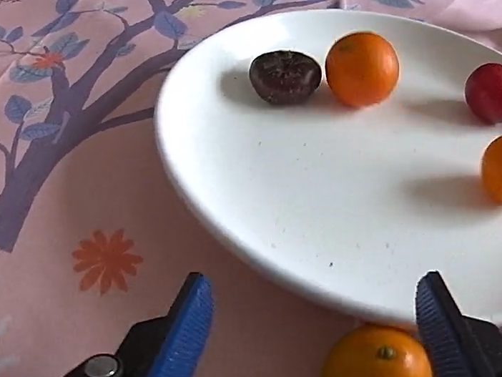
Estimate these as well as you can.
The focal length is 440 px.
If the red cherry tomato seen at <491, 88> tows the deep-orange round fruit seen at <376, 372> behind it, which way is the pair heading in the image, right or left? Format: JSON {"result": "right"}
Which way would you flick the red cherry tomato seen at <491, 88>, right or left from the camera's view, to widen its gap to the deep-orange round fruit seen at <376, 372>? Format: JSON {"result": "right"}
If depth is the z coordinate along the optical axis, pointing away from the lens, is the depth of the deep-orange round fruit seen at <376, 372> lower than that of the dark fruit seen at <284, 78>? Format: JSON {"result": "yes"}
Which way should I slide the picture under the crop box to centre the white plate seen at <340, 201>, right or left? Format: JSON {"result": "left"}
